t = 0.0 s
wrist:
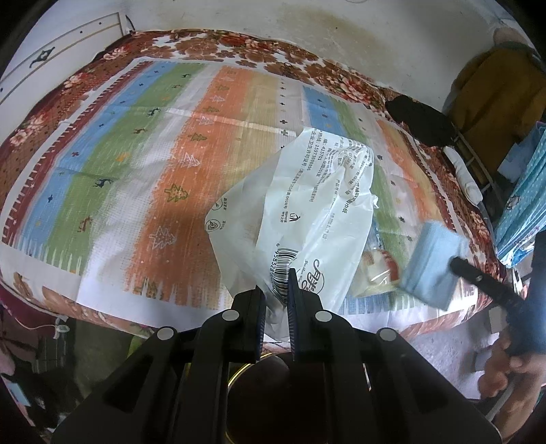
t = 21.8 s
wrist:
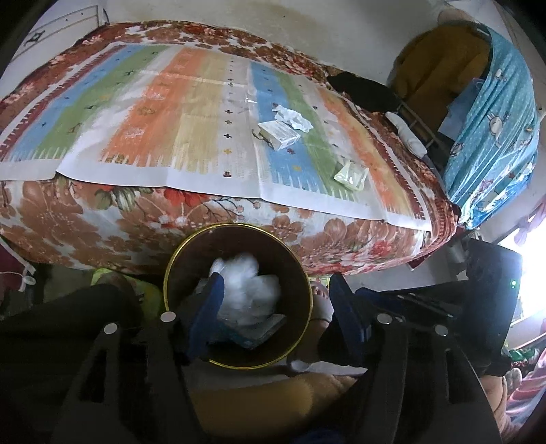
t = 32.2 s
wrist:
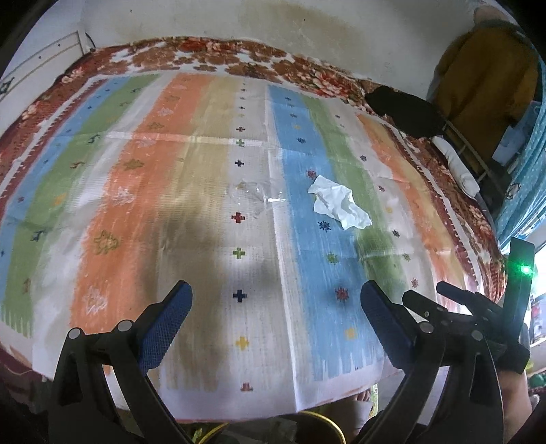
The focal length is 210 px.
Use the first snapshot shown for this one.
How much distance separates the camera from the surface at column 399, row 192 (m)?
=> Relative to the camera, the surface at column 399, row 192 sits at a depth of 0.531 m.
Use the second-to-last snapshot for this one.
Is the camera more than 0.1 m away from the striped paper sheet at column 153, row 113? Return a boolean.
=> true
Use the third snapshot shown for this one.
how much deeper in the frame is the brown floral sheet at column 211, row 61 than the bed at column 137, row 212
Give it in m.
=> The brown floral sheet at column 211, row 61 is farther from the camera than the bed at column 137, row 212 by 0.363 m.
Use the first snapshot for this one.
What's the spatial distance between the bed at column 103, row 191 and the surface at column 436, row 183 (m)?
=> Between the bed at column 103, row 191 and the surface at column 436, row 183, the distance is 1.055 m.
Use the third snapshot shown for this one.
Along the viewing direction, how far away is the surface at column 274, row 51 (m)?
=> The surface at column 274, row 51 appears at a camera distance of 0.730 m.
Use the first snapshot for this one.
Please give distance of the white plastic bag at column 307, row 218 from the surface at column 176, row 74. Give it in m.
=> Between the white plastic bag at column 307, row 218 and the surface at column 176, row 74, the distance is 0.734 m.
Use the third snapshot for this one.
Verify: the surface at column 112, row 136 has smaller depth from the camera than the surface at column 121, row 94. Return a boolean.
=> true
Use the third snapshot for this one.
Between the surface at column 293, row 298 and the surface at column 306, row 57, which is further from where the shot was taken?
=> Between the surface at column 306, row 57 and the surface at column 293, row 298, the more distant from the lens is the surface at column 306, row 57.
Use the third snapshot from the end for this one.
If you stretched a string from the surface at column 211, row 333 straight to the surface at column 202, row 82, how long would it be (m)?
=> Going straight from the surface at column 211, row 333 to the surface at column 202, row 82 covers 0.693 m.
